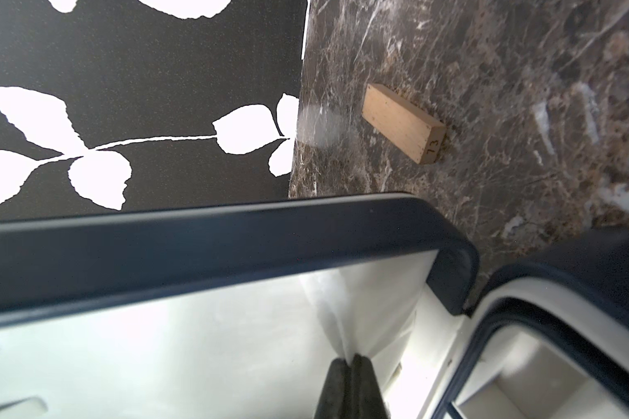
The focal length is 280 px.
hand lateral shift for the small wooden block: Right: 3.5 centimeters
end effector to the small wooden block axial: 12.9 centimeters
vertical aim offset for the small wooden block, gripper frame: Up: 5.4 centimeters
